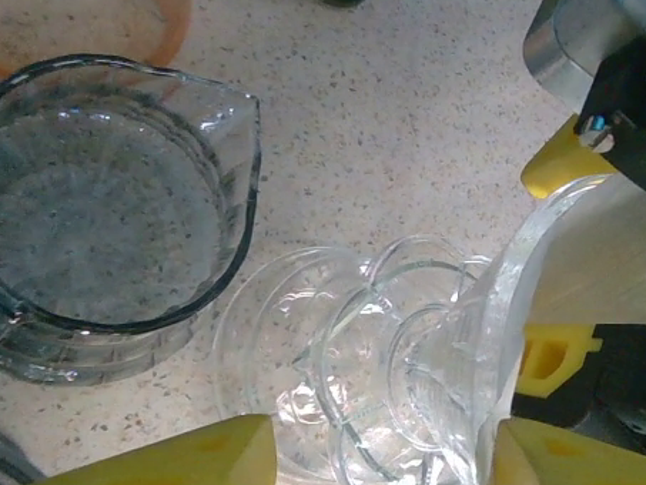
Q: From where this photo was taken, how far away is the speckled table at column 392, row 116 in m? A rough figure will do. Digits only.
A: 0.32
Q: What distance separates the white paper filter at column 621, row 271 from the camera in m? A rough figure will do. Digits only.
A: 0.13
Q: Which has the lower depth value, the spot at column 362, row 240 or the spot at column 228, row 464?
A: spot at column 228, row 464
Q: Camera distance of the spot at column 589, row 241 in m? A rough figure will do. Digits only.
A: 0.14
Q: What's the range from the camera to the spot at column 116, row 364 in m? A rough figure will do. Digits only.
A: 0.23
